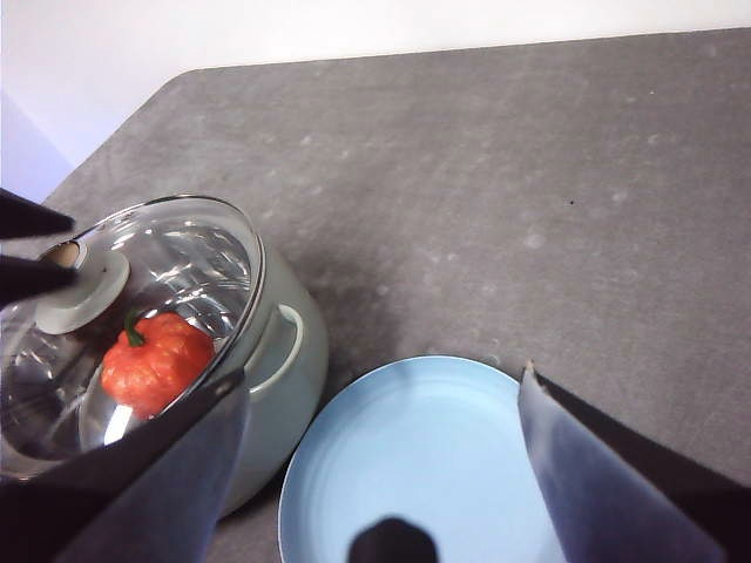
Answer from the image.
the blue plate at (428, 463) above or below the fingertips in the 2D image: Below
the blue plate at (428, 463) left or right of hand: Right
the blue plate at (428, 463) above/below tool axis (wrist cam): 19 centimetres down
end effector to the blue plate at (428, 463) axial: 19 centimetres
